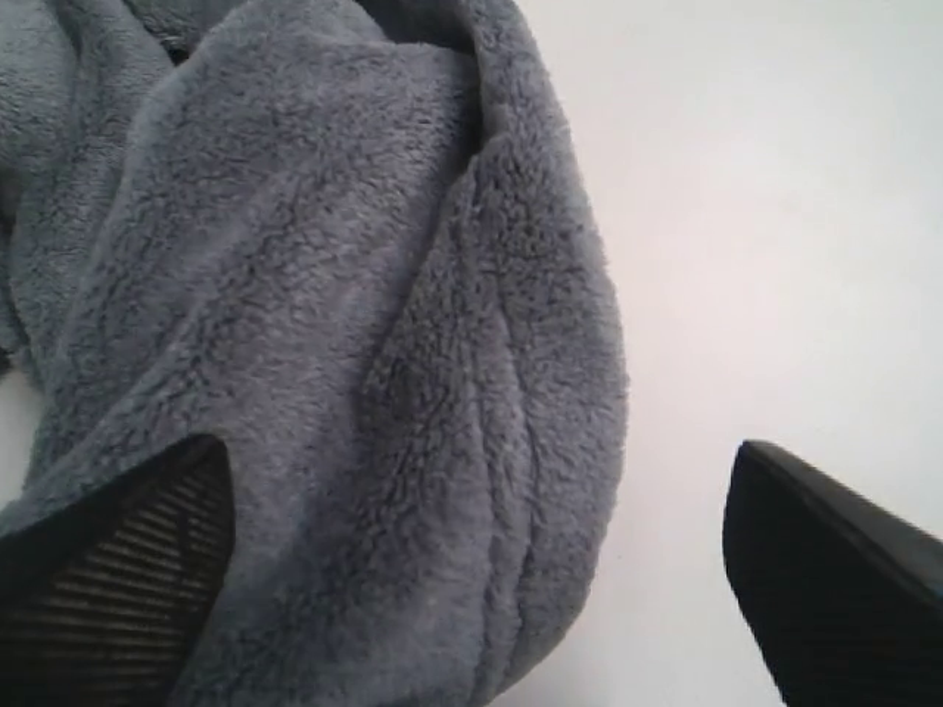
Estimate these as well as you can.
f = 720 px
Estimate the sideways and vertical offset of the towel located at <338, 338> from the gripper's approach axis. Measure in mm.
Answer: The gripper should go 25 millimeters to the left and 26 millimeters up.
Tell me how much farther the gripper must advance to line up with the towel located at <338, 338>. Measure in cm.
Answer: About 2 centimeters.
